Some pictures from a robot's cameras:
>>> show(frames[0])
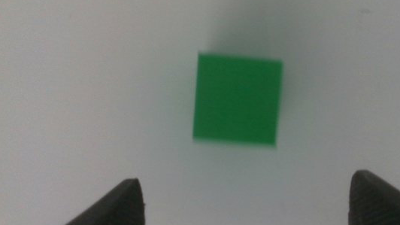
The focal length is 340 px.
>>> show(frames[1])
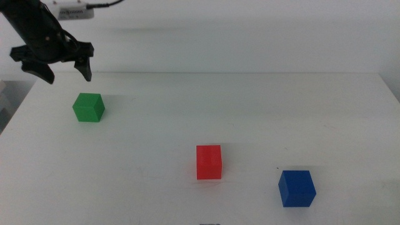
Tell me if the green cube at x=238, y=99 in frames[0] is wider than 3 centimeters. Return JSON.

{"estimate": true}

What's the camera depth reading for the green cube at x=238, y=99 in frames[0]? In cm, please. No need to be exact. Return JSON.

{"estimate_cm": 19}

